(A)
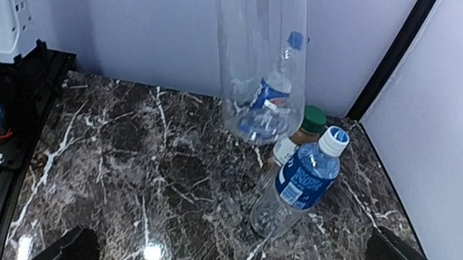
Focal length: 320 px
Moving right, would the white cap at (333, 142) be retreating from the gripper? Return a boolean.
True

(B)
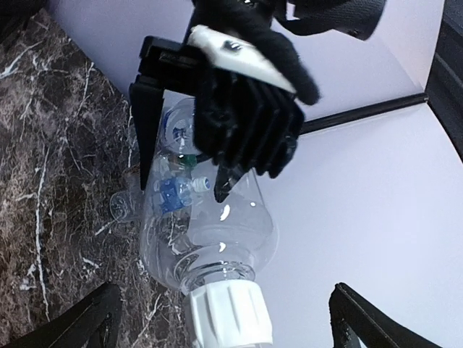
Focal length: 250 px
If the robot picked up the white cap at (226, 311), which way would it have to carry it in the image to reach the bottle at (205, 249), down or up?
up

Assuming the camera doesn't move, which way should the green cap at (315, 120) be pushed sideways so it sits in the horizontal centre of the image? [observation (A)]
left

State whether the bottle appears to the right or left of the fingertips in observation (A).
right

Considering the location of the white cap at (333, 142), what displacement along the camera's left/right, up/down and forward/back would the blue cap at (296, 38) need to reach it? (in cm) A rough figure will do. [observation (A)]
right 7; down 10; forward 12

